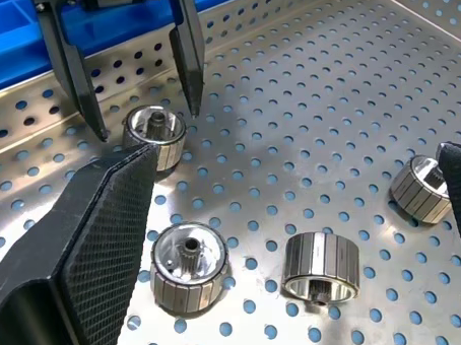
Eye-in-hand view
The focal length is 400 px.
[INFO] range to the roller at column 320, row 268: 7 in.
